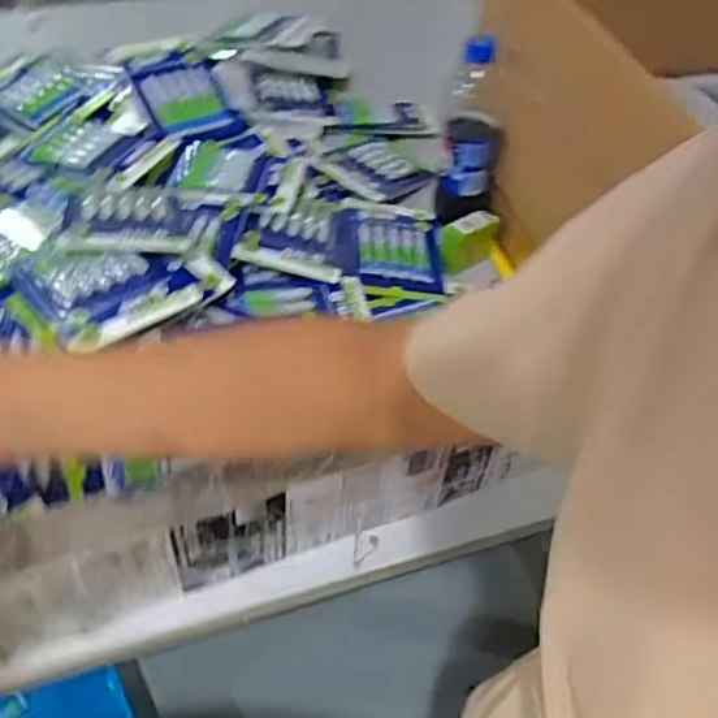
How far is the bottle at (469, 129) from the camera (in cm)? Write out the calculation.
Endpoints: (483, 34), (458, 219)
Real size ≈ 21.4 cm
Size in the image = √((483 - 458)² + (219 - 34)²) = 187 px
Focal length ≈ 740 px
Depth = focal length · real size / size in the image = 740 · 21.4 / 187 = 84.7 cm
